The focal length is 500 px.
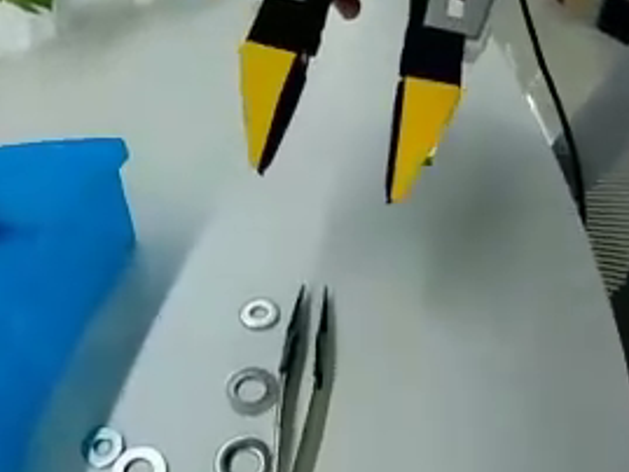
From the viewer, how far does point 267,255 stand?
0.736 feet

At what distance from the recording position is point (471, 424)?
158 millimetres

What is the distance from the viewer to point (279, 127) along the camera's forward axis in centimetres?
18.5

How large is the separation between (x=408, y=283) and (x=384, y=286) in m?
0.011

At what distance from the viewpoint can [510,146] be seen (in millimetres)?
320

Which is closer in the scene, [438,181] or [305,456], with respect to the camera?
[305,456]

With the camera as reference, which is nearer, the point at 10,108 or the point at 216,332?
the point at 216,332

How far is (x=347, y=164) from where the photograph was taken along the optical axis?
28.8 cm

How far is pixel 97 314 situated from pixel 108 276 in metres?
0.019

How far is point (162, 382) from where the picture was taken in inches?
6.67

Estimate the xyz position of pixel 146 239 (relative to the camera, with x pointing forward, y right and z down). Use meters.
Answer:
(0.234, -0.082, 0.000)

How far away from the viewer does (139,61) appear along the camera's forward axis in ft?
1.493

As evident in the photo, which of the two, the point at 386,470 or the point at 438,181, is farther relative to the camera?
the point at 438,181

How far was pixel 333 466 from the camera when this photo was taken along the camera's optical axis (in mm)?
145

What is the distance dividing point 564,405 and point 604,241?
185 mm

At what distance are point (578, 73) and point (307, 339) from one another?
335.8 cm

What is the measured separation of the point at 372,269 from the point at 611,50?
4.495 meters

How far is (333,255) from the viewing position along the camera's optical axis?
225 mm

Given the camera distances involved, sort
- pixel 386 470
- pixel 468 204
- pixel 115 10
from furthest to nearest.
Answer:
pixel 115 10 → pixel 468 204 → pixel 386 470

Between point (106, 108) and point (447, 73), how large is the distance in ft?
0.963

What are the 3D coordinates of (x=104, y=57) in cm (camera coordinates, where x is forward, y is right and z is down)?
(48.3, -22.0, -20.7)

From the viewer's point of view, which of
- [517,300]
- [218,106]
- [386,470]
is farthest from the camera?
[218,106]

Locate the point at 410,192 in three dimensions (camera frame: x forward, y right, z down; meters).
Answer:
(0.267, 0.052, -0.025)
